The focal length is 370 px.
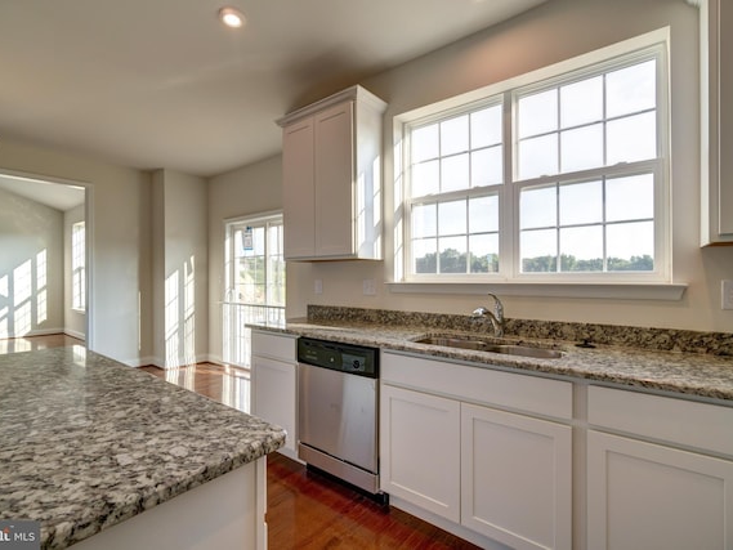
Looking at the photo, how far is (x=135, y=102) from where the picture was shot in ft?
9.97

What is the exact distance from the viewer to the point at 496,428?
1558 mm

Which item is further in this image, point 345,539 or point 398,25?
point 398,25

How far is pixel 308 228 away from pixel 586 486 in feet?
7.24

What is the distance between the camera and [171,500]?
619 mm

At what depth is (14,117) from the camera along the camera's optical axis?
328cm

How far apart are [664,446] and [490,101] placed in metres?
2.02

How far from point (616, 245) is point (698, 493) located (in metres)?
1.14

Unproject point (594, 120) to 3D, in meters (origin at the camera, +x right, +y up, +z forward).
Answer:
(1.24, 0.84, 2.00)

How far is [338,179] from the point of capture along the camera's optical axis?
2567 mm

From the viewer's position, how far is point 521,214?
86.3 inches

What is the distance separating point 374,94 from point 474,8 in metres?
0.86

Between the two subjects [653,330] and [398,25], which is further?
[398,25]

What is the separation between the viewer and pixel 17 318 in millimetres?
7338

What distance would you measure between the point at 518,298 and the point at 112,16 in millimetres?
2802

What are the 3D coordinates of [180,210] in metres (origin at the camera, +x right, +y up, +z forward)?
(-2.50, 0.87, 4.92)

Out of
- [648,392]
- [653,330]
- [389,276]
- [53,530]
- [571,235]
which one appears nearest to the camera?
[53,530]

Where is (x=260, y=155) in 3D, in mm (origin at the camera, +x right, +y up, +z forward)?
(-1245, 1410, 4301)

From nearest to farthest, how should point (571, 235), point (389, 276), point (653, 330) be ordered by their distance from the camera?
point (653, 330) < point (571, 235) < point (389, 276)

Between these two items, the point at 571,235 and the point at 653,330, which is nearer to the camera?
the point at 653,330

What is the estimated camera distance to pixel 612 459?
132cm

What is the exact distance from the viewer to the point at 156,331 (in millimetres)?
4916

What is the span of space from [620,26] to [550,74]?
35 cm
